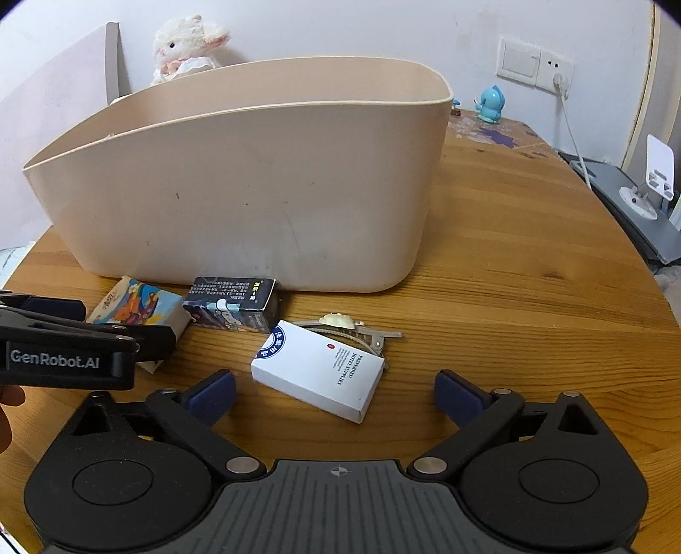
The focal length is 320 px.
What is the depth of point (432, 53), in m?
0.44
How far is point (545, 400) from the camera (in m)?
0.14
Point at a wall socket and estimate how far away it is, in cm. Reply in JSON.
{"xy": [554, 68], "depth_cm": 39.0}
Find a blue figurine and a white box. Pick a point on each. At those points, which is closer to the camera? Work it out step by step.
Blue figurine: at (490, 105), depth ≈ 43.4 cm
White box: at (317, 375), depth ≈ 14.4 cm
Compare the depths: 14.4 < 43.4
Closer: white box
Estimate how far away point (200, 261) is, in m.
0.17
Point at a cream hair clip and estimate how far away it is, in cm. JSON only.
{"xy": [345, 326], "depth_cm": 16.1}
